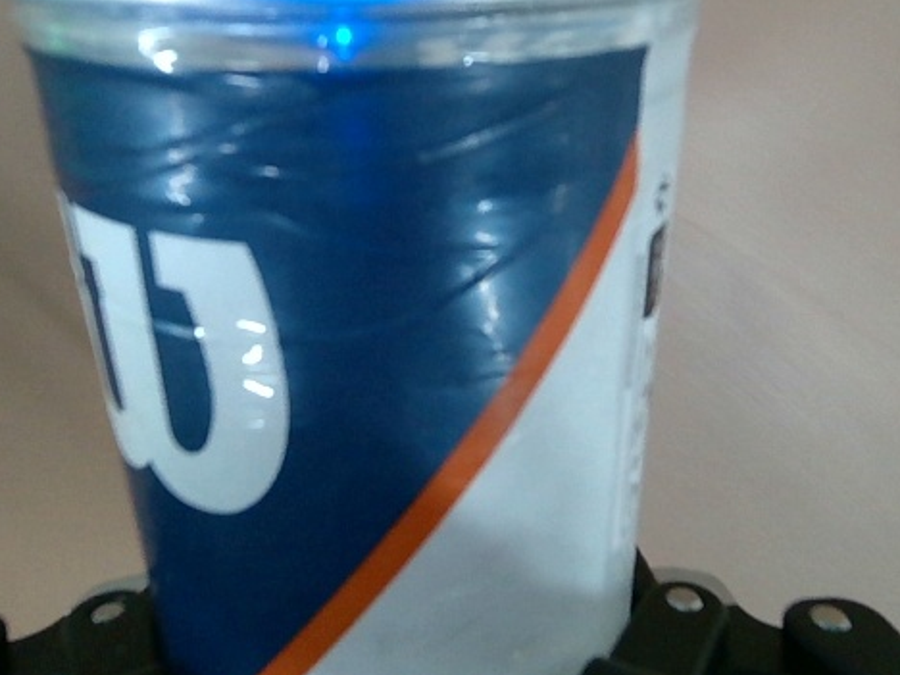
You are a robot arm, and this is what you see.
- move to the can @ (368, 360) in tool frame: Left: 3 millimeters, then up: 52 millimeters, then back: 60 millimeters
